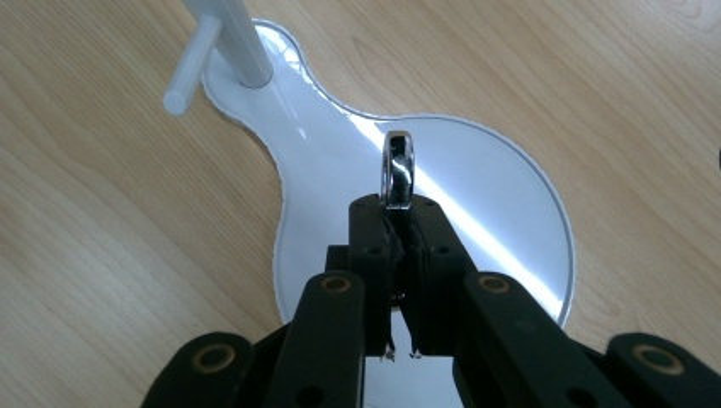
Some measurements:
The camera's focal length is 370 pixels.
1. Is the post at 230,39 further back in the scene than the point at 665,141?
No
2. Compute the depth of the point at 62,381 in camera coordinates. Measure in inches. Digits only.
8.2
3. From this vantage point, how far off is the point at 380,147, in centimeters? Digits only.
21.2
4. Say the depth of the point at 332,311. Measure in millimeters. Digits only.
65
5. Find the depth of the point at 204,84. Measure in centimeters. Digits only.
20.6
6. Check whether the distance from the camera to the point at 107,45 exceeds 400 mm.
No
